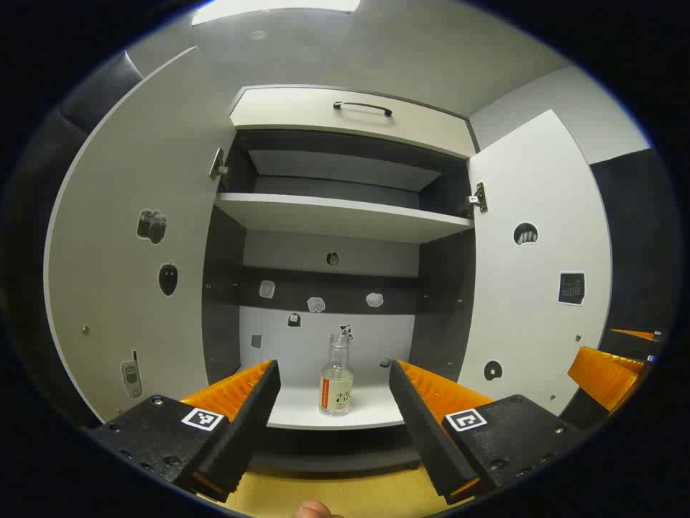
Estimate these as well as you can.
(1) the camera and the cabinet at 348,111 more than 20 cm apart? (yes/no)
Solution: yes
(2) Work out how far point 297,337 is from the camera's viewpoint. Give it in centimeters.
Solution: 55.9 cm
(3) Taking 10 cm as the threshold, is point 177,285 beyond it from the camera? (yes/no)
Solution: yes
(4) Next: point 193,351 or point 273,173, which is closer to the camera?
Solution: point 193,351
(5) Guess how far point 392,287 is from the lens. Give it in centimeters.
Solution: 60.0 cm
